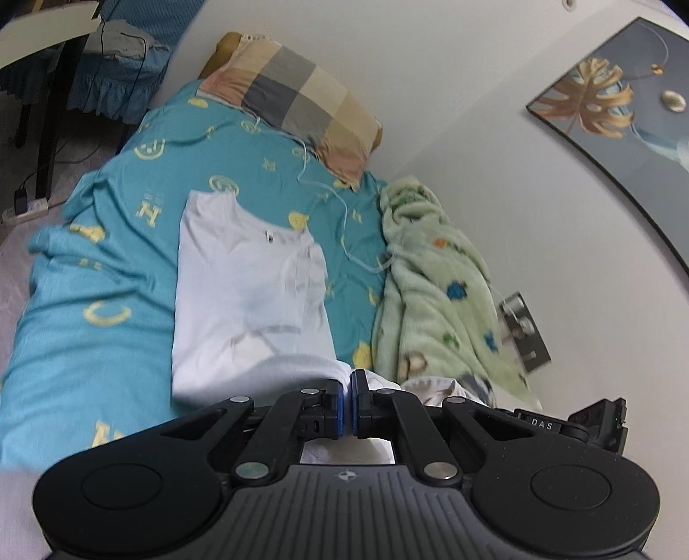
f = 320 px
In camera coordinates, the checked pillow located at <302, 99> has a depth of 1017 mm.
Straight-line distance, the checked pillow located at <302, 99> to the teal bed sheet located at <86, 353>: 1099 mm.
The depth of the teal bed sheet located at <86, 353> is 294 mm.
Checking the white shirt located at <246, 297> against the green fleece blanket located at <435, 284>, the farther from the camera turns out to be the green fleece blanket.
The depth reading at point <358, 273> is 848 mm.
